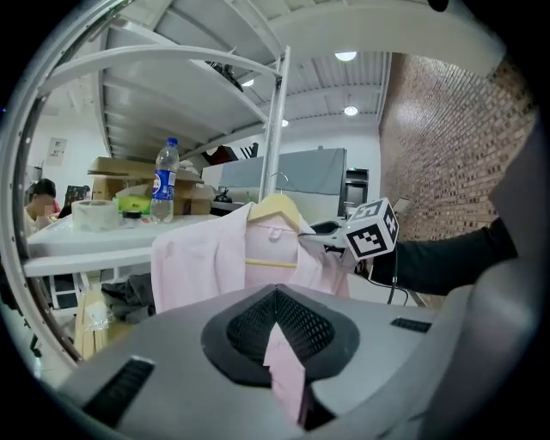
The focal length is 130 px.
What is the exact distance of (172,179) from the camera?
29.9cm

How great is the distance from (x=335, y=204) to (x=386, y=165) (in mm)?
5006

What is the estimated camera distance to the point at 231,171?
2383 mm

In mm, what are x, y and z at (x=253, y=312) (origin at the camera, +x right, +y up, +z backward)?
(-14, -61, -71)

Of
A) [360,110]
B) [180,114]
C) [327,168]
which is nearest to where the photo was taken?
[180,114]

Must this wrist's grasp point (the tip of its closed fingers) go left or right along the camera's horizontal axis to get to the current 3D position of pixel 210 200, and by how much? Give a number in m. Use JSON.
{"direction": "left", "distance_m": 0.329}

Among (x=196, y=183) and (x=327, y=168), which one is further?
(x=327, y=168)

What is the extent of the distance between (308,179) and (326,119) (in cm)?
606.0

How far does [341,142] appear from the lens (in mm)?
5068

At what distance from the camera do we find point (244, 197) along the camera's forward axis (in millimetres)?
2058

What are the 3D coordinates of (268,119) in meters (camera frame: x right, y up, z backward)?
(-0.028, 0.396, -0.446)

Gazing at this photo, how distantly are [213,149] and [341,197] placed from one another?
1376 mm

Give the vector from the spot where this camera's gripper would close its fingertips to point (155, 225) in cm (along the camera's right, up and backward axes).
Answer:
(-33.2, 3.2, -16.5)

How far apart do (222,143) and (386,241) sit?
31.28 inches

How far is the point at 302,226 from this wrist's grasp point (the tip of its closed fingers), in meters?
0.192

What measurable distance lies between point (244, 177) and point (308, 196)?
3.929 feet

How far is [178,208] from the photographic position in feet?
1.517

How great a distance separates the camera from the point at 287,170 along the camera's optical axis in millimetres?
1757

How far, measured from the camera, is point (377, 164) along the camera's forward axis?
4460mm

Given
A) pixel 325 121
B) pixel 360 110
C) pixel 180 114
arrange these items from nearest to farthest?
pixel 180 114 < pixel 360 110 < pixel 325 121

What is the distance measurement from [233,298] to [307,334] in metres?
0.054

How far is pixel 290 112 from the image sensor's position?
5.262m

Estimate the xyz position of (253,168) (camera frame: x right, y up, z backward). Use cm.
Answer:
(-37.6, 82.0, -208.1)

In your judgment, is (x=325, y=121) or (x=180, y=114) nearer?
(x=180, y=114)

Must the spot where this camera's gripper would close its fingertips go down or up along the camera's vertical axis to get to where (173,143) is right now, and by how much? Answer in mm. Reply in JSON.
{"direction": "up", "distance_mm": 268}

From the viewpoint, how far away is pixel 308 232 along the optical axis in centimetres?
29.0

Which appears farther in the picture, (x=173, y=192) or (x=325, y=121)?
(x=325, y=121)
